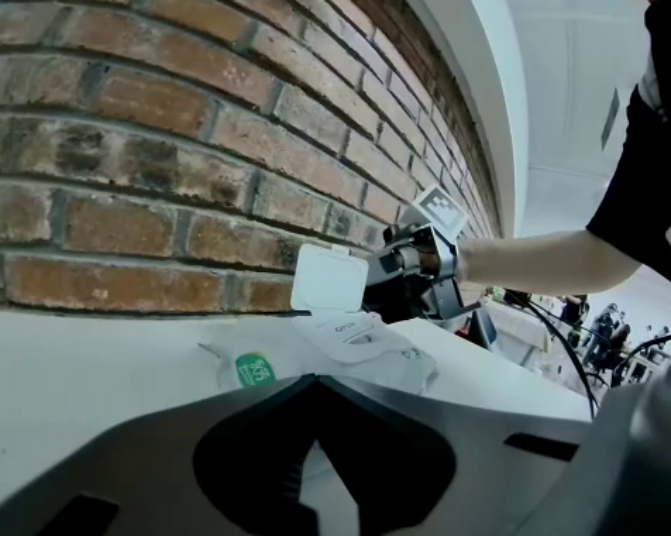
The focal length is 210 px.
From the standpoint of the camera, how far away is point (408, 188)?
44.3 cm

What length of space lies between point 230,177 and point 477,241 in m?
0.313

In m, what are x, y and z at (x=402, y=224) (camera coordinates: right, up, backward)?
(0.091, 0.059, -0.284)

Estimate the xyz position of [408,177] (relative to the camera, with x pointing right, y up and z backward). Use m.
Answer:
(0.157, 0.195, -0.432)

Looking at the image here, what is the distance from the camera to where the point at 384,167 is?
0.368 meters

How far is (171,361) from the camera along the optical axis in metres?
0.137

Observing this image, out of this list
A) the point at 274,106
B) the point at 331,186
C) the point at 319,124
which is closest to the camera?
the point at 274,106

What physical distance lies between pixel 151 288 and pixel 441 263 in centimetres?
30.2

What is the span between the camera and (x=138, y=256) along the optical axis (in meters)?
0.153

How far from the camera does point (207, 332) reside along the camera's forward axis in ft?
0.650

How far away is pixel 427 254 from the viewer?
23.6cm

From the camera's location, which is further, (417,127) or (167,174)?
(417,127)

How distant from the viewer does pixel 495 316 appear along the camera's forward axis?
5.003 ft

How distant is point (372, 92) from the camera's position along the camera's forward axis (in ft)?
0.990

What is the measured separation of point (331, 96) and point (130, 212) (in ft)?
0.933

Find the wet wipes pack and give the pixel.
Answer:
[357,340]

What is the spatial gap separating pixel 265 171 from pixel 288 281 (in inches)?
5.71

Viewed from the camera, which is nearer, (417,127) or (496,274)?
(496,274)
